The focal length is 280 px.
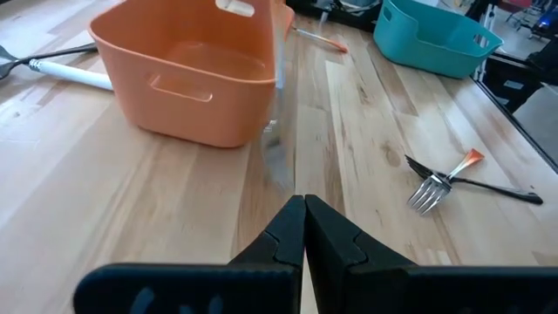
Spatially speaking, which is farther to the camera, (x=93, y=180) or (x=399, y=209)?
(x=399, y=209)

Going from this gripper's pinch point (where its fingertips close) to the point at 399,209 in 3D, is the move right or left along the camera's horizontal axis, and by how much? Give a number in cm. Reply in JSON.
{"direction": "right", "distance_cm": 9.7}

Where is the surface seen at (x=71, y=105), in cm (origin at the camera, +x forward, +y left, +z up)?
(24.5, 18.3, 4.8)

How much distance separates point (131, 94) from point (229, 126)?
7.6 cm

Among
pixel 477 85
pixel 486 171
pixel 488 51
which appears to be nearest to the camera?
pixel 486 171

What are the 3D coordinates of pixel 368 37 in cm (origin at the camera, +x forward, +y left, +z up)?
(57.0, -17.8, 24.8)

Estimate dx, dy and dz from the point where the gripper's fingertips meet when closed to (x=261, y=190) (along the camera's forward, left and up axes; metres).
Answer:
(0.122, 0.025, -0.006)

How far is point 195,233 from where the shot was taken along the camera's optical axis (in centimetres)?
19.1

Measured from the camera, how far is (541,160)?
0.385 m

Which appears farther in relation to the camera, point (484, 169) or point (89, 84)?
point (484, 169)

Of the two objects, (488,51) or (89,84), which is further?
(488,51)

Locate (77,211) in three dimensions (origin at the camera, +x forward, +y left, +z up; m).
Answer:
(0.182, 0.132, -0.034)

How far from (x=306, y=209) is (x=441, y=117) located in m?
0.390

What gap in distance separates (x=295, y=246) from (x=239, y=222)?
0.146 metres

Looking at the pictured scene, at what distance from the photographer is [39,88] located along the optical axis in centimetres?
24.9

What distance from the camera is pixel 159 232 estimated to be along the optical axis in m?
0.185

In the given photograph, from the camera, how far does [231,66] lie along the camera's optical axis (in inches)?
13.42

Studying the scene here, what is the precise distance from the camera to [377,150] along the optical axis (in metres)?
0.309

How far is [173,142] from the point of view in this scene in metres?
0.243

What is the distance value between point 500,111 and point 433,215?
1.112 feet

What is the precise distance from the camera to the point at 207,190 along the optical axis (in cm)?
21.8

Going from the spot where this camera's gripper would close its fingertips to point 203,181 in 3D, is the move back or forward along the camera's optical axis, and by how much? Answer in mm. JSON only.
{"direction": "forward", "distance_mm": 113}

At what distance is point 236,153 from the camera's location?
0.253m

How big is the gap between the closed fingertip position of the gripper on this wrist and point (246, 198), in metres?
0.119

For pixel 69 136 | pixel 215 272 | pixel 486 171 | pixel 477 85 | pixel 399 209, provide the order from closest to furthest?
pixel 215 272
pixel 69 136
pixel 399 209
pixel 486 171
pixel 477 85

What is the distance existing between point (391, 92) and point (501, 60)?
1.321ft

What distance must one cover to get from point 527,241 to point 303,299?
23.9cm
